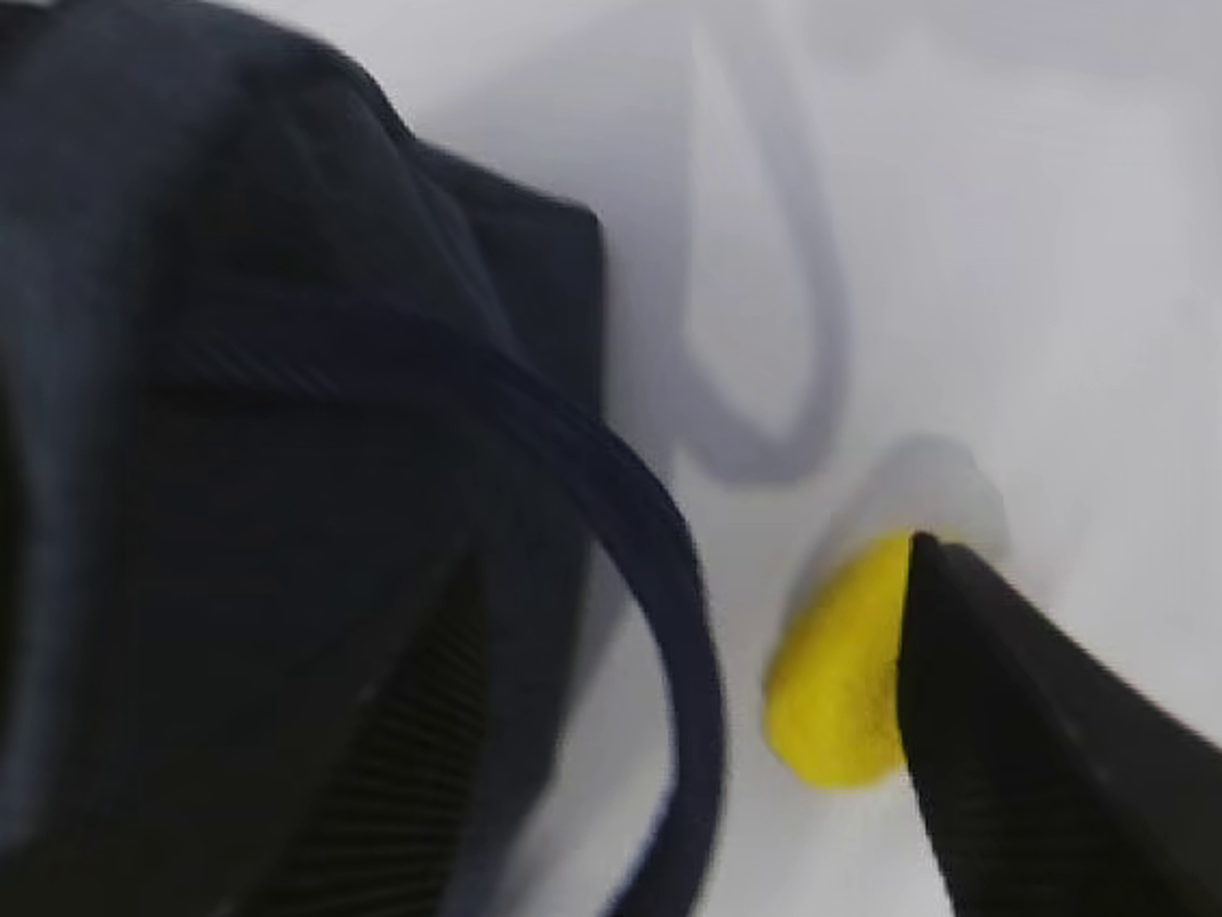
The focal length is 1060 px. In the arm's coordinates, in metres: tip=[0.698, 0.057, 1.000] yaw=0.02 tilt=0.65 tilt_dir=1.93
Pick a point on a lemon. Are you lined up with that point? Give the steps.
Lemon: at (833, 675)
Where the gripper would land if lowered straight down: (833, 597)
Error right in the picture ≈ 0.001 m
Error up in the picture ≈ -0.020 m
Picture right, in the arm's axes = (cos(yaw), sin(yaw)) = (cos(0.02), sin(0.02)) = (1.000, 0.020)
Picture up, in the arm's axes = (-sin(yaw), cos(yaw)) = (-0.020, 1.000)
Move = error right * picture right + error up * picture up = 0.001 * (1.000, 0.020) + (-0.020) * (-0.020, 1.000) = (0.001, -0.020) m
Target = tip + move = (0.698, 0.057) + (0.001, -0.020) = (0.699, 0.037) m
Length of the move = sqrt(0.001^2 + (-0.020)^2) = 0.02002 m
Lined up (within 0.02 m)? 0.02002 >= 0.02, so no
